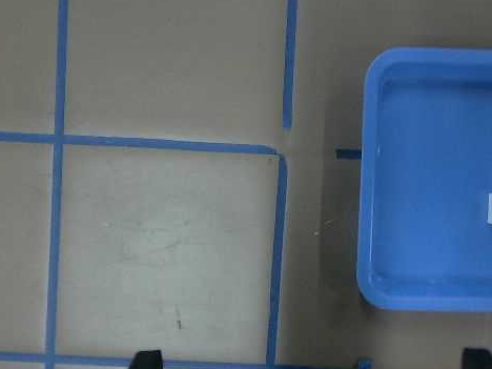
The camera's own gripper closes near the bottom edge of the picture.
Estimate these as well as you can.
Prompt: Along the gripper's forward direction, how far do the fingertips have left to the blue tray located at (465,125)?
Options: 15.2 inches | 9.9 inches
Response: 15.2 inches

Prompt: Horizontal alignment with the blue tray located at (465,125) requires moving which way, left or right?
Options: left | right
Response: right

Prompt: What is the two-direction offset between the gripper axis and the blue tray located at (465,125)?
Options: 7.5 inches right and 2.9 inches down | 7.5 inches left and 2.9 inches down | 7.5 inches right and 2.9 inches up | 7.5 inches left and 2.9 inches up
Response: 7.5 inches right and 2.9 inches up

